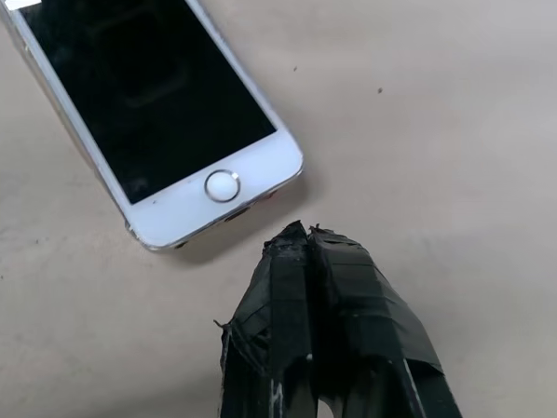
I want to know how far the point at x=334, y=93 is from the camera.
14.6 cm
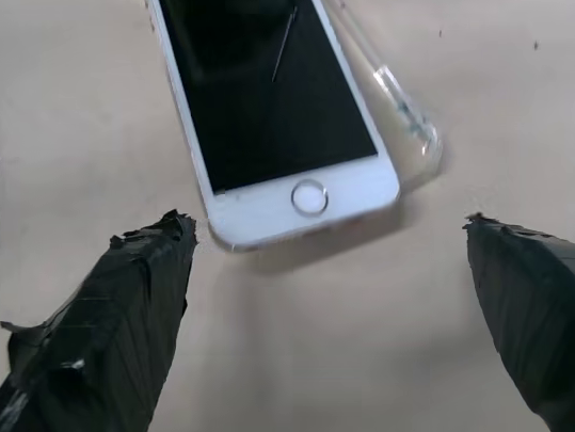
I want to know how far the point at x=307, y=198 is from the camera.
12.4 cm
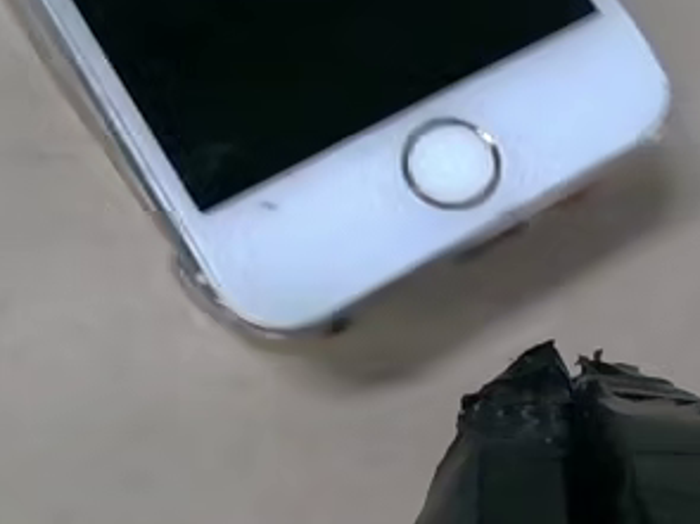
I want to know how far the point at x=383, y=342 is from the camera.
11.2 cm
